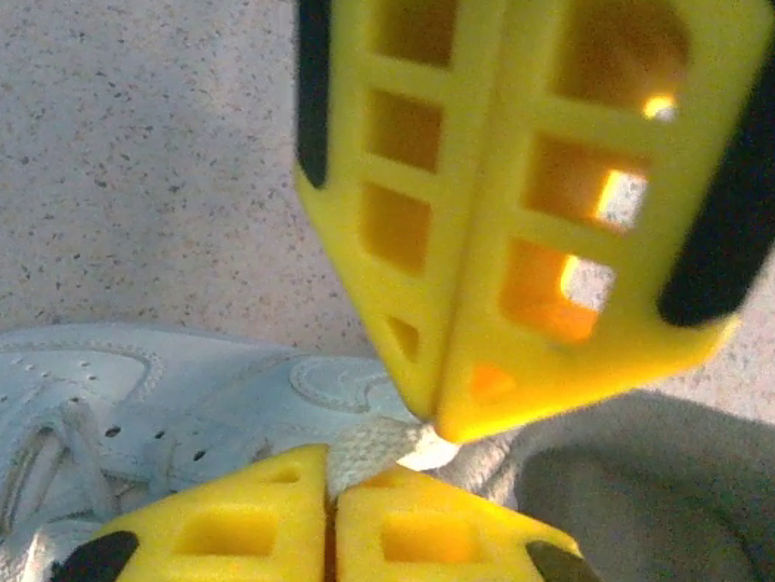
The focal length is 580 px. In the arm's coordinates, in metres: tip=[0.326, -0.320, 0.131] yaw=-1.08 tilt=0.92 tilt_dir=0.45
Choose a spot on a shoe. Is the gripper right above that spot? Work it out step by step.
Shoe: pixel (8, 443)
Going straight down, the gripper lands at: (318, 513)
Error right in the picture ≈ -0.077 m
Error up in the picture ≈ 0.011 m
Picture right, in the arm's axes = (cos(yaw), sin(yaw)) = (cos(-1.08), sin(-1.08)) = (0.471, -0.882)
Picture up, in the arm's axes = (-sin(yaw), cos(yaw)) = (0.882, 0.471)
Move = error right × picture right + error up × picture up = -0.077 × (0.471, -0.882) + 0.011 × (0.882, 0.471) = (-0.027, 0.073) m
Goal = tip + move = (0.326, -0.320) + (-0.027, 0.073) = (0.299, -0.247) m
Length of the move = √((-0.027)² + 0.073²) = 0.078 m
Lined up (within 0.02 m)? 0.078 ≥ 0.02, so no
